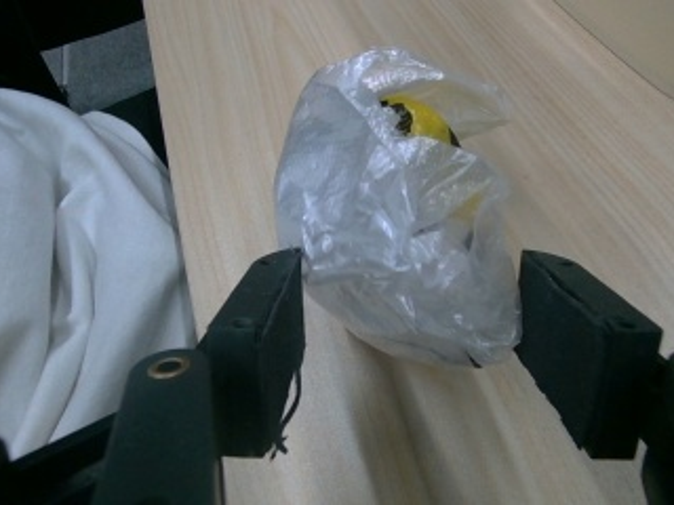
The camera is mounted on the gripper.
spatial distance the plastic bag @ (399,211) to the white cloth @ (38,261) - 17.1 cm.
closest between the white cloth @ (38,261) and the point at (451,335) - The point at (451,335).
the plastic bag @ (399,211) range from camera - 8.4 cm.
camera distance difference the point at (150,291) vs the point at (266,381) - 12.1 cm.
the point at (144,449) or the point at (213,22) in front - The point at (144,449).
